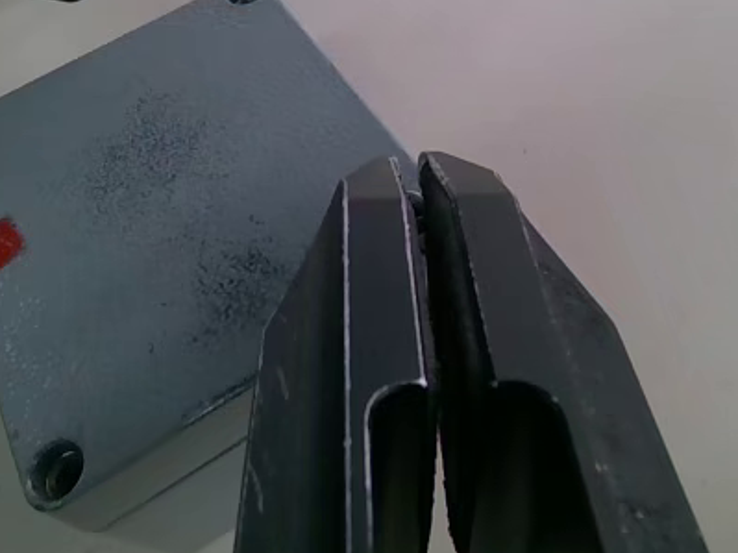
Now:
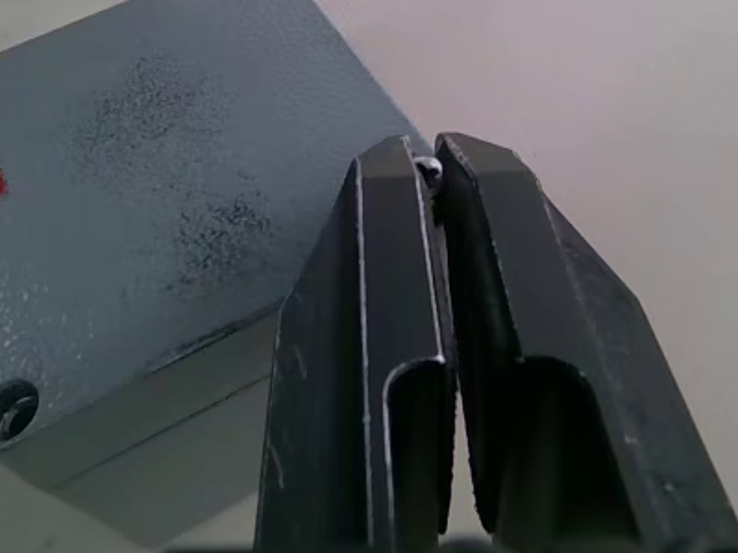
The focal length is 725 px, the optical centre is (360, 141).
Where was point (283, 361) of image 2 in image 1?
on the gripper
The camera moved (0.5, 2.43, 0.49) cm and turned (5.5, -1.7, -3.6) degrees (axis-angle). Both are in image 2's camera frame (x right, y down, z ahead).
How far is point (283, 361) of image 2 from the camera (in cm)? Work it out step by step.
Match in image 1: it moves with the camera, so can't triangulate
Estimated depth ≈ 6.5 cm
